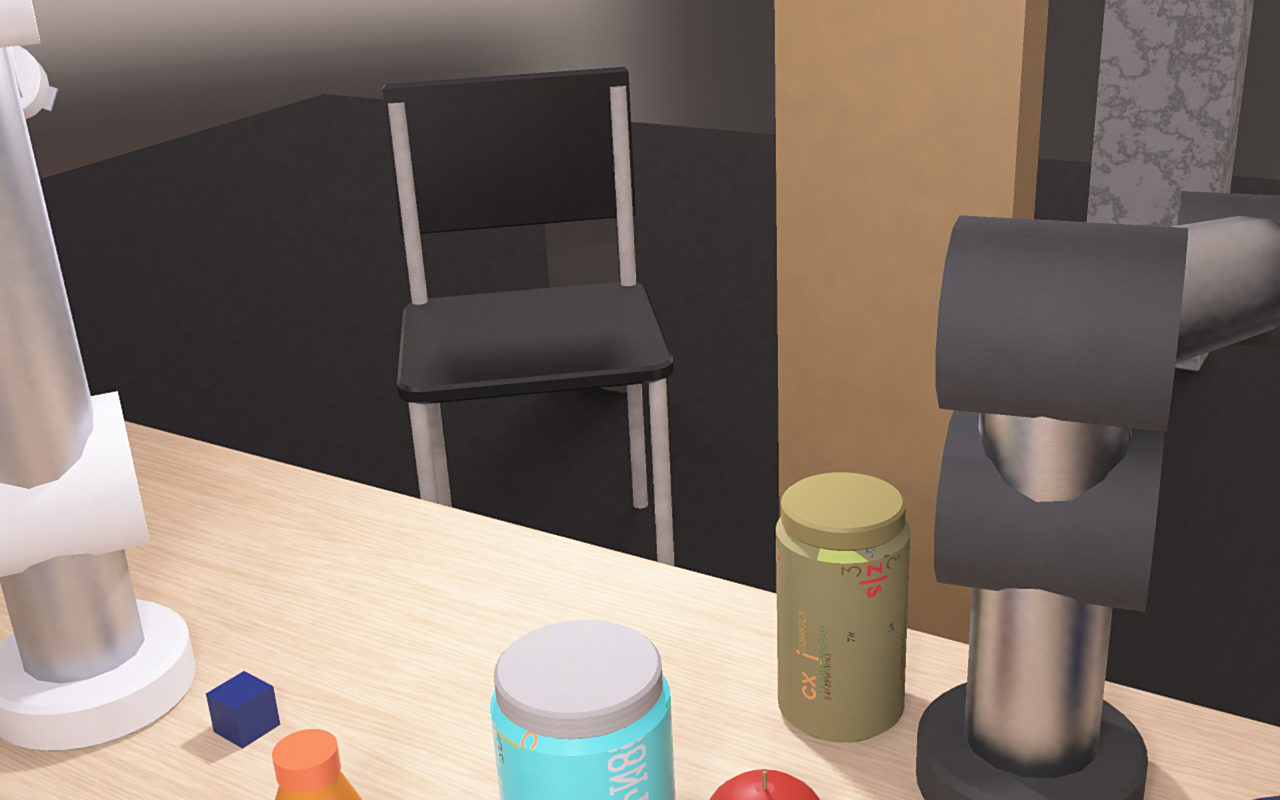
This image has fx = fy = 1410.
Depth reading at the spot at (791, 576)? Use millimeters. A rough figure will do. about 818 mm
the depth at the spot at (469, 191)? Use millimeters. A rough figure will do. about 2474 mm
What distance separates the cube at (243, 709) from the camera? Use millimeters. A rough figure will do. about 869 mm
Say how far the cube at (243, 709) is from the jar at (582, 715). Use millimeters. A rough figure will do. about 320 mm
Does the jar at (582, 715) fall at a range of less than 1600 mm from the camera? yep
